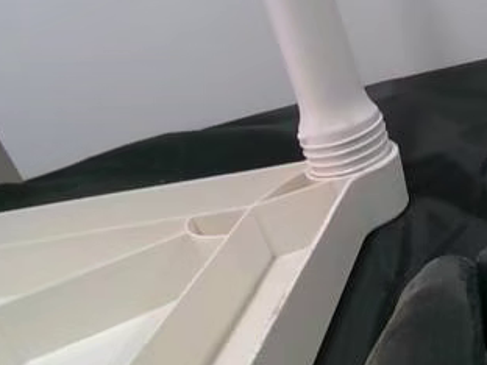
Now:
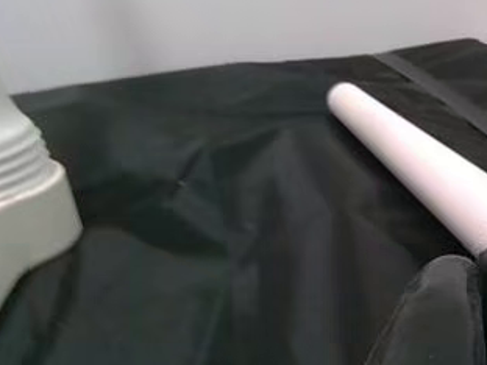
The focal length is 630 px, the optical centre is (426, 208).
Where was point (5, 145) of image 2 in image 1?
[360, 126]
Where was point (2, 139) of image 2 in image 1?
[358, 121]
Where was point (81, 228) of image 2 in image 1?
[409, 198]
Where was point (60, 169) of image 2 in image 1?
[395, 147]
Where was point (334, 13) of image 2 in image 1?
out of view
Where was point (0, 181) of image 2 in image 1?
[356, 156]
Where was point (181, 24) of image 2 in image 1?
[477, 18]
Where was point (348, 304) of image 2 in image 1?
out of view
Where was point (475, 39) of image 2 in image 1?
out of view
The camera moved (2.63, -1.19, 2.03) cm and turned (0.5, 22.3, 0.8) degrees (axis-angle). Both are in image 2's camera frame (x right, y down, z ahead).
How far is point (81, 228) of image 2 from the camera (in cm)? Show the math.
Same point in image 1: (409, 198)
Lens distortion: small
Without the rotation = (409, 198) rotated by (-0.5, -22.3, -0.8) degrees = (147, 205)
Shift in x = 147 - 81 = 66 px
Pixels from centre = 147 - 426 = -279 px
Depth = (focal length * move right - pixels from centre * move ahead) / shift = (630 * 2.63 - (-279) * 2.03) / 66 = (1656.9 - (-566.37)) / 66 = 2223.27 / 66 = 33.7 cm
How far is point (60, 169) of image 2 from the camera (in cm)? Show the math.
Same point in image 1: (395, 147)
Lens distortion: small
Without the rotation = (395, 147) rotated by (-0.5, -22.3, -0.8) degrees = (130, 149)
Shift in x = 130 - 60 = 70 px
Pixels from centre = 130 - 426 = -296 px
Depth = (focal length * move right - pixels from centre * move ahead) / shift = (630 * 2.63 - (-296) * 2.03) / 70 = (1656.9 - (-600.88)) / 70 = 2257.78 / 70 = 32.3 cm
